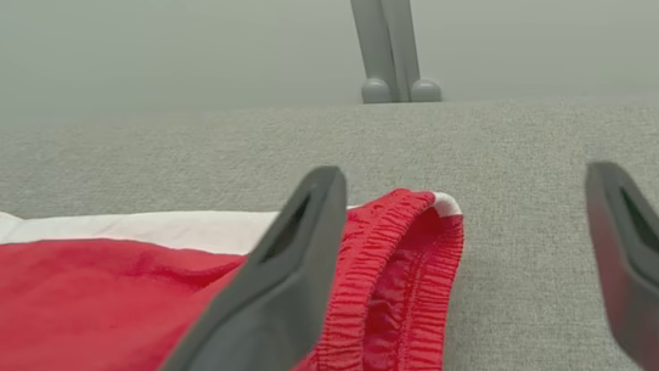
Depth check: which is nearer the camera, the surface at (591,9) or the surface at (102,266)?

The surface at (102,266)

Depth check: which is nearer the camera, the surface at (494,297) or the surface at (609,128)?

The surface at (494,297)

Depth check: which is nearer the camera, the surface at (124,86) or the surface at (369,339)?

The surface at (369,339)

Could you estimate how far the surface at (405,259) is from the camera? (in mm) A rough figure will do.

About 255 mm

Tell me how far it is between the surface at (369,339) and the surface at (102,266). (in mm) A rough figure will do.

About 159 mm

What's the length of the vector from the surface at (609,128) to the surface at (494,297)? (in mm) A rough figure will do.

About 174 mm

